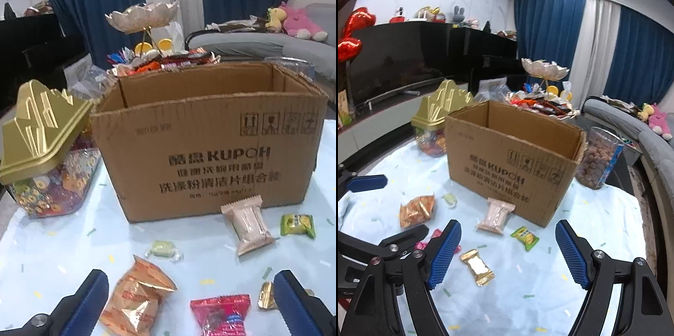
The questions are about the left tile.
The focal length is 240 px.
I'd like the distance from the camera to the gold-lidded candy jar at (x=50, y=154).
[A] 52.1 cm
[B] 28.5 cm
B
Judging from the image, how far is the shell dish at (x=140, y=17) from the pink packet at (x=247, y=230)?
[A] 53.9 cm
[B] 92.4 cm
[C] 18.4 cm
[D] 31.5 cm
A
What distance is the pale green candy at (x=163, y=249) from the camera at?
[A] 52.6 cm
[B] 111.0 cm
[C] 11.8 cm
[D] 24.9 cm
D
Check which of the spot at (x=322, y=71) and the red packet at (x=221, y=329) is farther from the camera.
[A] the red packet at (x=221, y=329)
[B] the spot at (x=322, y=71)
B
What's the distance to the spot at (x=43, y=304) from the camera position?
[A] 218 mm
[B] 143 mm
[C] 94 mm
A
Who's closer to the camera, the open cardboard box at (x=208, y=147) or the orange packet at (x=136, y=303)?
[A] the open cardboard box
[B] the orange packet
B
